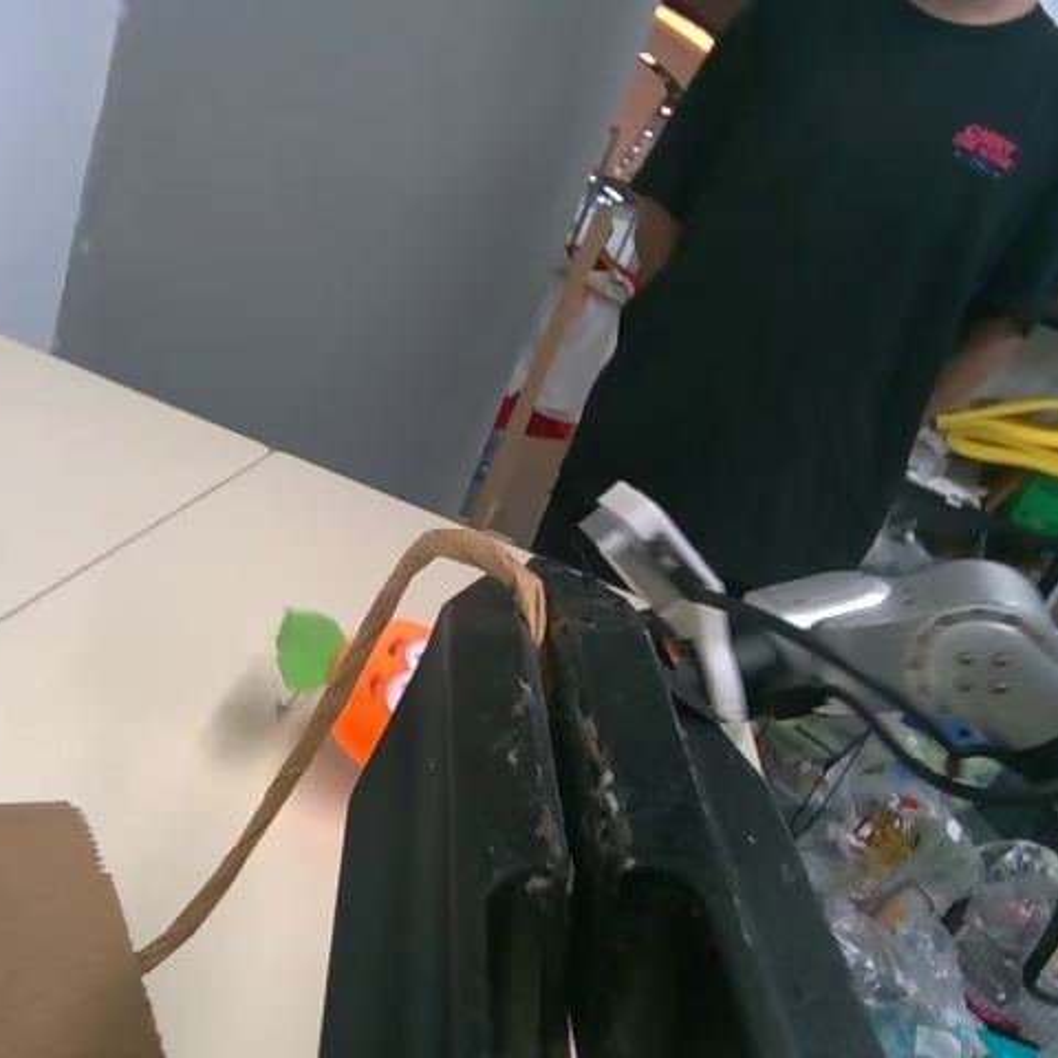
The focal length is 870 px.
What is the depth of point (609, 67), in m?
0.941
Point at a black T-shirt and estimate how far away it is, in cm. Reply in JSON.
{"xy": [856, 265], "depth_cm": 85.9}
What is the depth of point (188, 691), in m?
0.382
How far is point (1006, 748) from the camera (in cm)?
33.4
